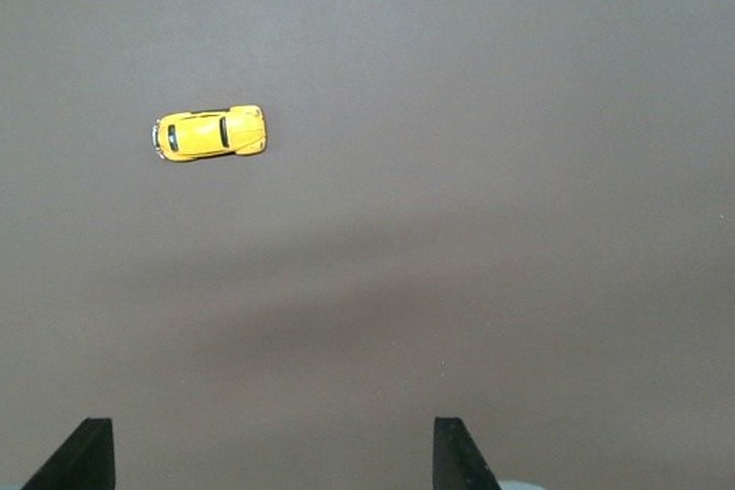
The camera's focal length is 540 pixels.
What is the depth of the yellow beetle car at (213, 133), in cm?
54.0
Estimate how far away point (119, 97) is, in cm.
54.2
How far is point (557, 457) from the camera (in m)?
0.633
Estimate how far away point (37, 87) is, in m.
0.537
